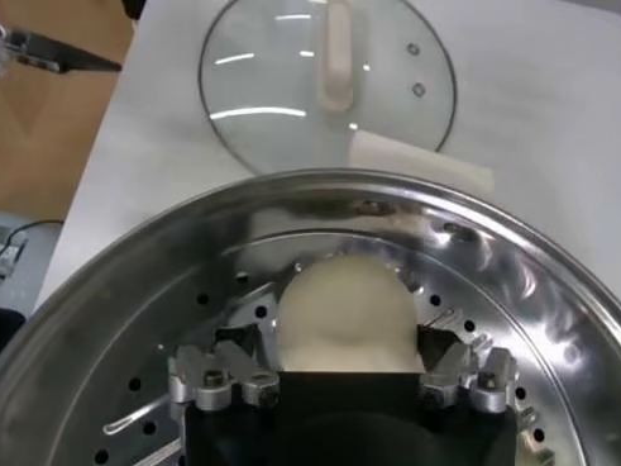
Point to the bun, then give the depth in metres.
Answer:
[344, 310], 0.228 metres

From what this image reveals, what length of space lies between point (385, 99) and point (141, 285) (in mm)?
345

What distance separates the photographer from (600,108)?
0.499 m

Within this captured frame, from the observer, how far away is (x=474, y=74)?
0.492m

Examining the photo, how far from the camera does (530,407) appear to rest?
0.787 ft

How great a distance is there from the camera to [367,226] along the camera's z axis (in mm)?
250

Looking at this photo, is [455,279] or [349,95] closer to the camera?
[455,279]

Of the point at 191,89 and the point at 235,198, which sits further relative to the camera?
the point at 191,89

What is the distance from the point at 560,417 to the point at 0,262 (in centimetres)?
109.7

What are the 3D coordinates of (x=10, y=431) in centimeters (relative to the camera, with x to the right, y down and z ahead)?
(-12.7, 8.4, 17.7)

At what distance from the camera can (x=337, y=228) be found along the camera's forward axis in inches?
9.85

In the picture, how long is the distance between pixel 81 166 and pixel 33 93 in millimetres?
298

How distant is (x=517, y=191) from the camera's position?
451 mm

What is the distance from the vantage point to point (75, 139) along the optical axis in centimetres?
126.7

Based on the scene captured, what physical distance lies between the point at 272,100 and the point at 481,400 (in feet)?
1.240

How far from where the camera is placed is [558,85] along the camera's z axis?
0.502 m

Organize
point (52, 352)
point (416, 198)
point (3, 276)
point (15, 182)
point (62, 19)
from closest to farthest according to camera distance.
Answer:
1. point (52, 352)
2. point (416, 198)
3. point (3, 276)
4. point (15, 182)
5. point (62, 19)

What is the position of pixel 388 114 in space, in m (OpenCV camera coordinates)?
(0.086, -0.129, 0.458)
